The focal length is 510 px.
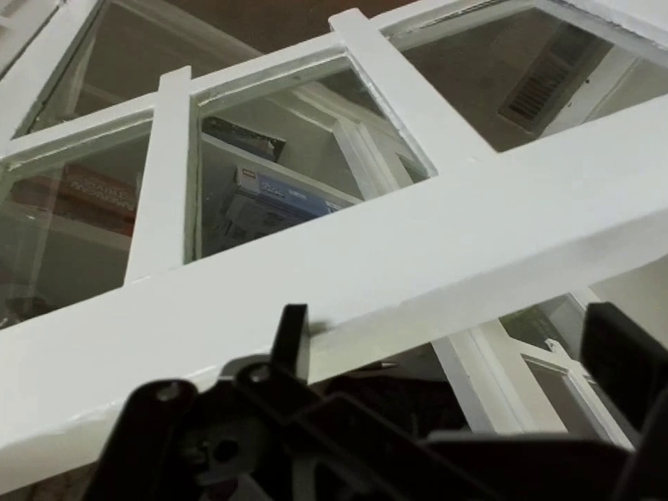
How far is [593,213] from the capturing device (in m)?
0.166

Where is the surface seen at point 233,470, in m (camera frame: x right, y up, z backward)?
(-0.022, -0.049, -0.115)

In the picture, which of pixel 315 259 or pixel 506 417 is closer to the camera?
pixel 315 259

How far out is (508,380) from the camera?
581mm

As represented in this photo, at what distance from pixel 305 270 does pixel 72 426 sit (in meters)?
0.086

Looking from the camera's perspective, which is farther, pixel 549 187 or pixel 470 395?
pixel 470 395

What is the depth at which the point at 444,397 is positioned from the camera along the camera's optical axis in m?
0.662

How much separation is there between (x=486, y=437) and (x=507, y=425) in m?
0.480

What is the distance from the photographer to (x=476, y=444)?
0.308ft

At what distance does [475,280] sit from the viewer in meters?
0.162

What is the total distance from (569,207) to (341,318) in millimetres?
86

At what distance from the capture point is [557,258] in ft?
0.540

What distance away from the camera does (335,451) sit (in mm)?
84

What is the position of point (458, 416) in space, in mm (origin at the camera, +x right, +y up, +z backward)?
(160, -213, -648)

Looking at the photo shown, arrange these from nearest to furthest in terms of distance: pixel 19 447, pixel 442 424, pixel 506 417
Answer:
pixel 19 447, pixel 506 417, pixel 442 424

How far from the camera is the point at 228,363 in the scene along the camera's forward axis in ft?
0.482

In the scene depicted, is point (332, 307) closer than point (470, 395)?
Yes

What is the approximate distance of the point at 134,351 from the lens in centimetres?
17.1

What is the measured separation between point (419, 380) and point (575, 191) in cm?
53.3

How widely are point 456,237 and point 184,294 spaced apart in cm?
9.8

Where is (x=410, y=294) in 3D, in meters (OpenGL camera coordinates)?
(0.025, -0.014, -0.161)

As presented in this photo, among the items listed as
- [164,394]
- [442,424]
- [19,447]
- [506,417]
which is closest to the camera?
[164,394]

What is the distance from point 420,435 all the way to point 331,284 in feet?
1.672
